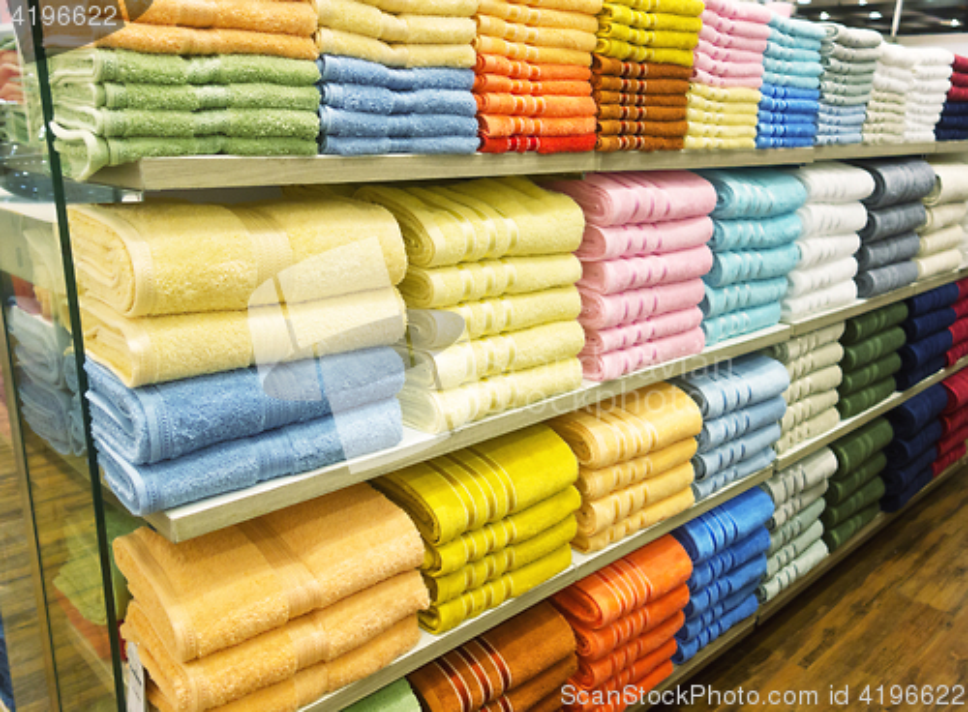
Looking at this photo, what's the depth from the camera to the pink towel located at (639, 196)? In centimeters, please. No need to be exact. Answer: 159 cm
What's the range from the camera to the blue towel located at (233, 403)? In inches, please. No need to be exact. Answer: 43 in
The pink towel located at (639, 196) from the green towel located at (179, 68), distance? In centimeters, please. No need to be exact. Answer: 79 cm
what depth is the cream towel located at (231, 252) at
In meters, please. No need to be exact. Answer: 1.08 m
